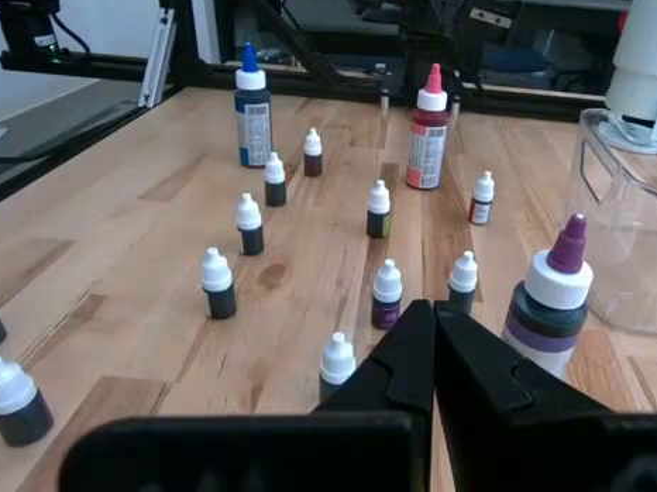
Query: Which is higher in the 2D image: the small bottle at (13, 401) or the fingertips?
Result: The fingertips
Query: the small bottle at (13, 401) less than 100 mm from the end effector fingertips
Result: No
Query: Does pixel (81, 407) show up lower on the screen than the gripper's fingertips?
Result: Yes
